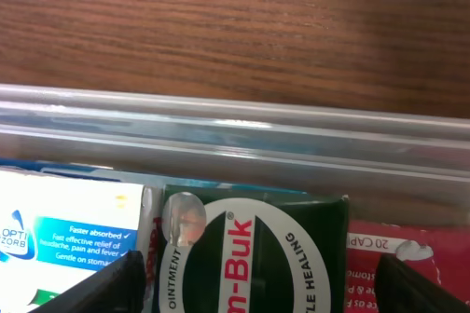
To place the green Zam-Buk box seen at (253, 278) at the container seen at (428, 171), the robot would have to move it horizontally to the right in the image.
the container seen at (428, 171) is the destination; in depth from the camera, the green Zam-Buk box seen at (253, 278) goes farther
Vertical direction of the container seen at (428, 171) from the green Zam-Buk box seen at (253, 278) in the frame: up
